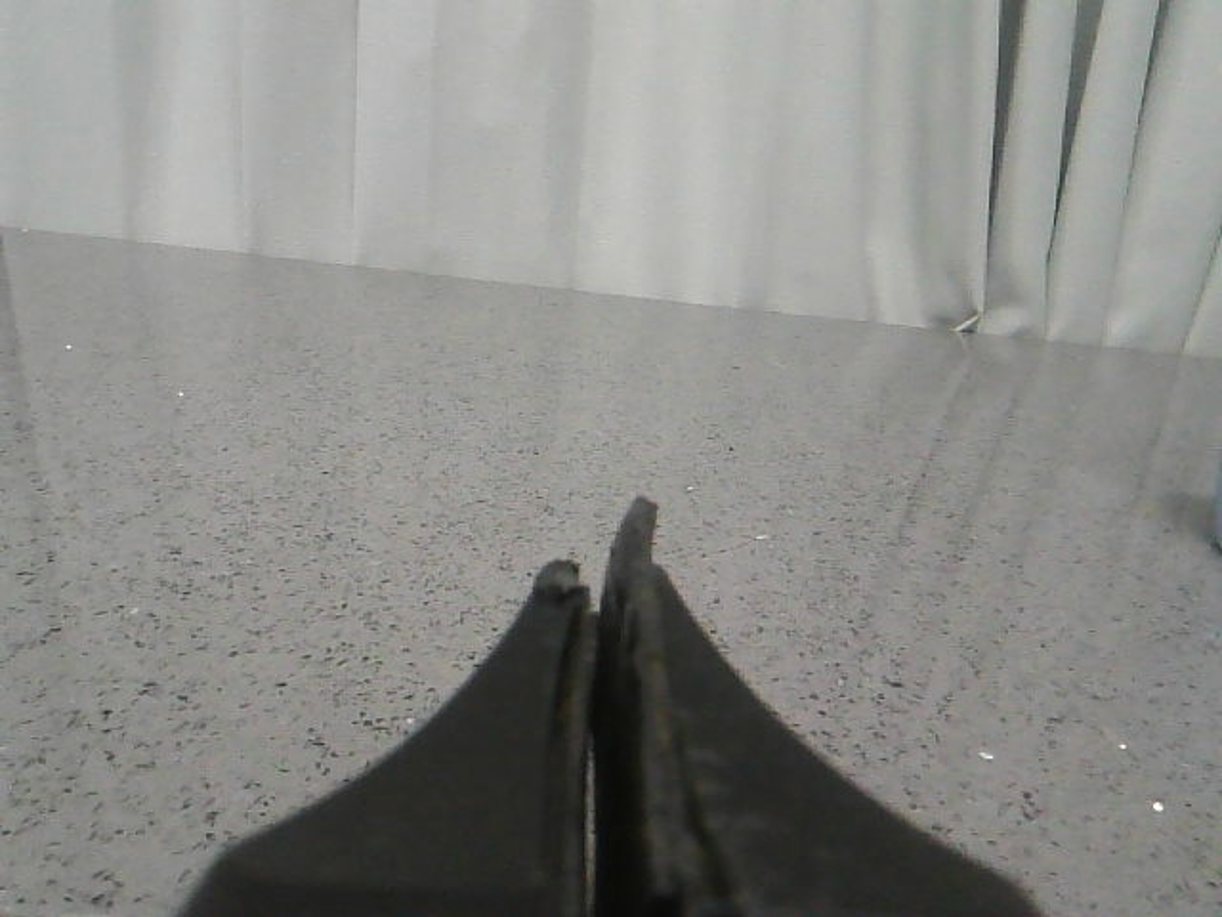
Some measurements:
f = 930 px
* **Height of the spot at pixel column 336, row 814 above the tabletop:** 0.120 m.
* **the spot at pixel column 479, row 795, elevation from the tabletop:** 0.119 m.
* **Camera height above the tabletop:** 0.165 m.
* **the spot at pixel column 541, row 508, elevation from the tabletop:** 0.000 m.
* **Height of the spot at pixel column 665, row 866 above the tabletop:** 0.117 m.
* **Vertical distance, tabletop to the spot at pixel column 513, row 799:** 0.120 m.
